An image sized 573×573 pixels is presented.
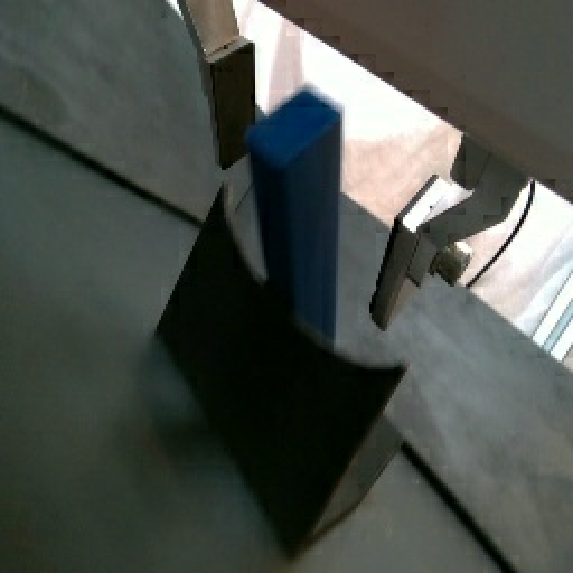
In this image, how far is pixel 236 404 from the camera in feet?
0.548

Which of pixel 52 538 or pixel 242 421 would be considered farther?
pixel 242 421

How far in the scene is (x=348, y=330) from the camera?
40.6cm

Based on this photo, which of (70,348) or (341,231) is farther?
(341,231)

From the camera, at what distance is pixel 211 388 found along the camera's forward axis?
17.6 centimetres

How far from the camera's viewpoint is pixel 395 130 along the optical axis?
2.023 feet

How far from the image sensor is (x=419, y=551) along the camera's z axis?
0.212 metres

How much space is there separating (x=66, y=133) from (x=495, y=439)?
462mm

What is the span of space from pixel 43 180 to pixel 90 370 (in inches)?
6.63

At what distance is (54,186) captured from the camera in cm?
25.9

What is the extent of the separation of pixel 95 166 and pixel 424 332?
1.247ft

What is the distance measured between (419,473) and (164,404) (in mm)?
260

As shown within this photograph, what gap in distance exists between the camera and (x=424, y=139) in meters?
0.591

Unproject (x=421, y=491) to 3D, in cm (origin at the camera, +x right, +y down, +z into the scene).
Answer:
(11.9, 12.8, 29.2)

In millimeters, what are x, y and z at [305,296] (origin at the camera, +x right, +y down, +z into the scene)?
(12, 3, 160)

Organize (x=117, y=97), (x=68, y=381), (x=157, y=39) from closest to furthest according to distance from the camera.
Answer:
(x=68, y=381)
(x=117, y=97)
(x=157, y=39)

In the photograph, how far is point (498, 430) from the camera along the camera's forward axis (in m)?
0.340

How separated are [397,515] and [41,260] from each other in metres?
0.239

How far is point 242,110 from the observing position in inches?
5.85

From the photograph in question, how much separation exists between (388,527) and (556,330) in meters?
0.389

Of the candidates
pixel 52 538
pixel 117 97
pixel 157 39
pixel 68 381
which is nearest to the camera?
pixel 52 538

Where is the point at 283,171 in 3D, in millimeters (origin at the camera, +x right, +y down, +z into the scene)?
(1, -29, 115)

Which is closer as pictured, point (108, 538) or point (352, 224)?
point (108, 538)
